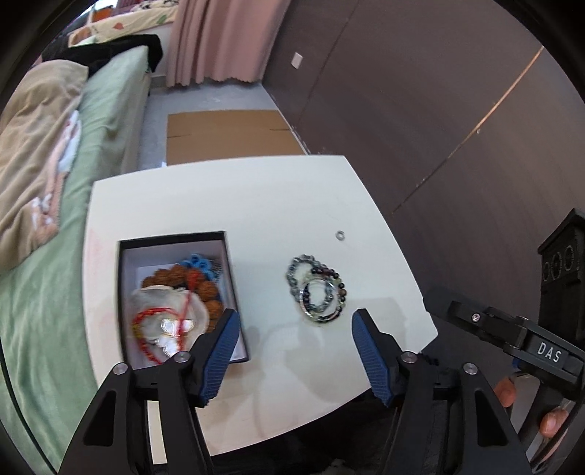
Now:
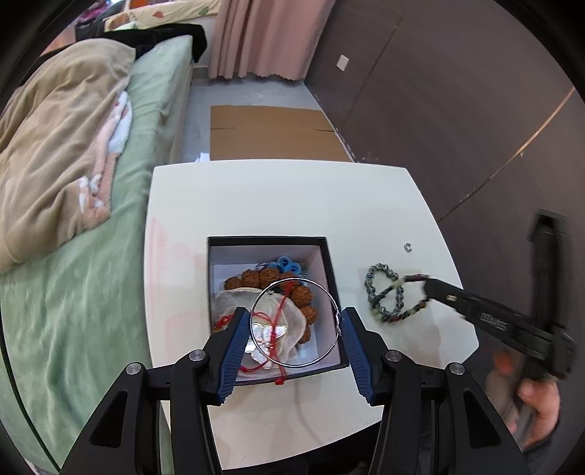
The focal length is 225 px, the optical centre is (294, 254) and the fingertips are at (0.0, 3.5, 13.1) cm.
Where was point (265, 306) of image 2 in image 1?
[173, 302]
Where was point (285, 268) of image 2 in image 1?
[194, 264]
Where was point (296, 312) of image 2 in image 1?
[200, 306]
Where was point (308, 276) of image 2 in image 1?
[219, 272]
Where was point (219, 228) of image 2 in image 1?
[143, 233]
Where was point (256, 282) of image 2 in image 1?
[165, 280]
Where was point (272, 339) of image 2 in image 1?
[180, 333]
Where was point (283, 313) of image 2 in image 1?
[190, 308]
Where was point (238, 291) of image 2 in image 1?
[149, 289]
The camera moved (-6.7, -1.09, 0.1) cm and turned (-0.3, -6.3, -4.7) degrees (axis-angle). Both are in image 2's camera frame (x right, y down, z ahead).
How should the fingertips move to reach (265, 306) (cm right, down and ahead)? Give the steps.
Match in image 1: (173, 302)
Lens distortion: too large to triangulate
Depth ≈ 19.1 cm
Right of the camera = (x − centre x) × depth / focal length = (265 − 294) × 19.1 / 225 = -2.5 cm
Down from the camera = (y − centre y) × depth / focal length = (306 − 254) × 19.1 / 225 = 4.4 cm
Offset = (right, down, depth) − fingertips = (-2.5, 4.4, 19.1) − (0.0, 3.5, 13.1) = (-2.5, 0.9, 6.0) cm
Between the fingers? no
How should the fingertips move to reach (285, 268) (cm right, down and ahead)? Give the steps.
Match in image 1: (194, 264)
Lens distortion: too large to triangulate
Depth ≈ 21.7 cm
Right of the camera = (x − centre x) × depth / focal length = (285 − 294) × 21.7 / 225 = -0.9 cm
Down from the camera = (y − centre y) × depth / focal length = (268 − 254) × 21.7 / 225 = 1.4 cm
Offset = (right, down, depth) − fingertips = (-0.9, 1.4, 21.7) − (0.0, 3.5, 13.1) = (-0.9, -2.1, 8.6) cm
Between the fingers? no
